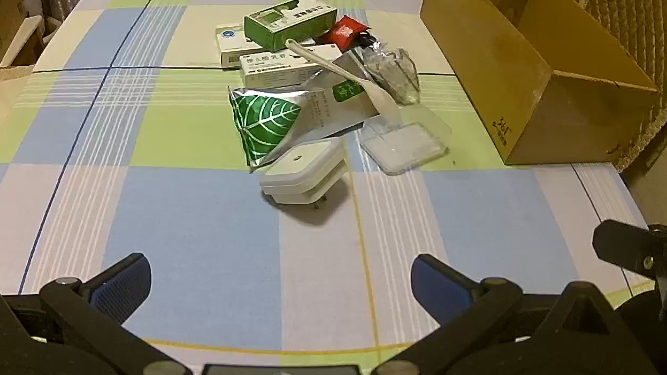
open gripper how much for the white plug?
2.9 inches
